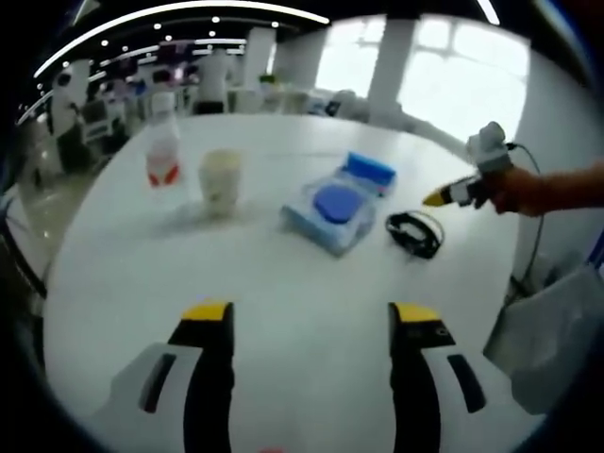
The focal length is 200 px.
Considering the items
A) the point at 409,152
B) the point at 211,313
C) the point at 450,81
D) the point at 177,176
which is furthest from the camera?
the point at 450,81

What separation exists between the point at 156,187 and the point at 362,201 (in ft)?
1.085

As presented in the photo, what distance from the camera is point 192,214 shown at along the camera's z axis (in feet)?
0.841

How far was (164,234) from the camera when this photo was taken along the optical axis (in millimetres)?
217

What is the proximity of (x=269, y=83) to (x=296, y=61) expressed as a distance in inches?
82.64

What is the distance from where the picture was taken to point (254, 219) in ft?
0.909

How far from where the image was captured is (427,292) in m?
0.226

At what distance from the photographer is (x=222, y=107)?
6.856ft

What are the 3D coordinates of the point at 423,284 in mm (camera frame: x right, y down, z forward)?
(157, 87, 237)

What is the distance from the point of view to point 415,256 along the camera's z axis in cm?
28.0

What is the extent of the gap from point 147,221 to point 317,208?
0.876 ft

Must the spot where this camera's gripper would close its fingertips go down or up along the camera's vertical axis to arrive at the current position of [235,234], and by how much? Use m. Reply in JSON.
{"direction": "up", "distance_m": 0.034}

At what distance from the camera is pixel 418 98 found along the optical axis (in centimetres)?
201.6

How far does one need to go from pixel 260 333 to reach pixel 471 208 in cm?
70.5

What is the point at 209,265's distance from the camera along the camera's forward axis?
202 mm

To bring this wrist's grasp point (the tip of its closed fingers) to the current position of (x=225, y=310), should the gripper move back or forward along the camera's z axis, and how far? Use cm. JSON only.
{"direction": "back", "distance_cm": 3.3}

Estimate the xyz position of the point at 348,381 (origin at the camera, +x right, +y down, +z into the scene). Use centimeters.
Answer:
(3.4, 14.0, 13.3)

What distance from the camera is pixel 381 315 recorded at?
19.3cm

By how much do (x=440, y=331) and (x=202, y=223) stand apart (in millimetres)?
281

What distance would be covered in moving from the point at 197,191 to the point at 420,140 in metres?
1.758

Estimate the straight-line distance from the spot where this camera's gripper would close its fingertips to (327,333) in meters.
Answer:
0.075

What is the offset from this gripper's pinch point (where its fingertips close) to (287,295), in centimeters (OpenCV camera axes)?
(-2.0, 2.5, 7.2)

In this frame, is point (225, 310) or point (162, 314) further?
point (162, 314)

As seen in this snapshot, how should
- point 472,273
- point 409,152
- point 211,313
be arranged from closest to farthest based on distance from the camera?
point 211,313
point 472,273
point 409,152

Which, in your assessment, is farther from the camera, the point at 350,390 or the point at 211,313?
the point at 350,390

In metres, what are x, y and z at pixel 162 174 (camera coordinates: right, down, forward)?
(-0.174, -0.057, 0.186)

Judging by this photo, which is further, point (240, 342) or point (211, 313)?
point (240, 342)
